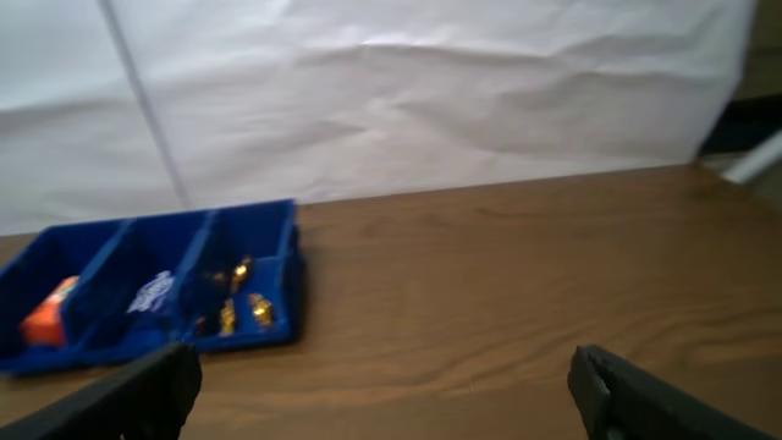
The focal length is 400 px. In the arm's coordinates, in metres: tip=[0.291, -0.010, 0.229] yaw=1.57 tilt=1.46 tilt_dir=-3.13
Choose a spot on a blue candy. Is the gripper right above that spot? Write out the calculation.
Blue candy: pixel (153, 291)
Where the gripper would land: below the image
Offset right in the image ≈ -0.289 m
Offset up in the image ≈ 0.251 m
Image right, in the arm's axes = (cos(yaw), sin(yaw)) = (cos(1.57), sin(1.57)) = (0.001, 1.000)
Image up, in the arm's axes = (-sin(yaw), cos(yaw)) = (-1.000, 0.001)
Move = offset right × image right + offset up × image up = -0.289 × (0.001, 1.000) + 0.251 × (-1.000, 0.001) = (-0.251, -0.289) m
New position = tip + move = (0.291, -0.010) + (-0.251, -0.289) = (0.040, -0.299) m
Length of the move = √((-0.251)² + (-0.289)²) = 0.383 m
Lined up (within 0.02 m)? 0.383 ≥ 0.02, so no
